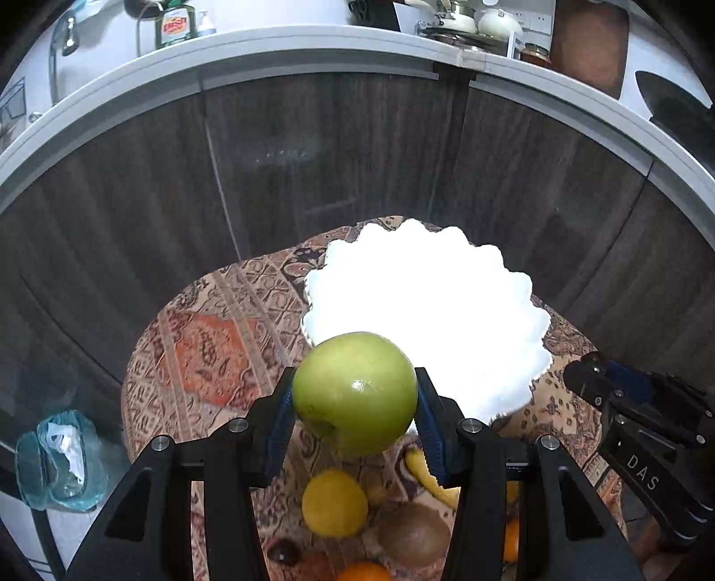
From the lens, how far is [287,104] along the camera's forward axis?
301mm

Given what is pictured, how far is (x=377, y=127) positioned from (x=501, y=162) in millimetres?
227

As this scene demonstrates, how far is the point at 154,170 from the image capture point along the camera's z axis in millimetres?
262

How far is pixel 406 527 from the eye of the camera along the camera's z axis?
0.16 meters

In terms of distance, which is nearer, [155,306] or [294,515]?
[294,515]

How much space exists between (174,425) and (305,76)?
46.9cm

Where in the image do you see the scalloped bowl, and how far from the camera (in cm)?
(514, 358), 28.0 cm

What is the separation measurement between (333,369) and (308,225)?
0.43 metres

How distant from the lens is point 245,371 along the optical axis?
28.8 centimetres

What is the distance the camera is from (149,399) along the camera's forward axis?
246 millimetres

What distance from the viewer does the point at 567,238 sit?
1.111ft

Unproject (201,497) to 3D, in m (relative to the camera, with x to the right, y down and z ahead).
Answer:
(-0.150, 0.191, 0.188)

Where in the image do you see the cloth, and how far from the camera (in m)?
(201,353), 0.296 m

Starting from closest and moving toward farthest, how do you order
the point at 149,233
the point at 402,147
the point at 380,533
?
the point at 380,533, the point at 149,233, the point at 402,147

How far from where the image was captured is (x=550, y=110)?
0.835ft

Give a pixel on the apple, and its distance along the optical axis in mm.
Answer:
(355,393), 85 mm

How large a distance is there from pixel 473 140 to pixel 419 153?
115 mm

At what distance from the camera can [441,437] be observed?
0.07 metres

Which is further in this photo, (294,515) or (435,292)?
(435,292)

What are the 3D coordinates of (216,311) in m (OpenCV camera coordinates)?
(-0.186, 0.011, 0.338)
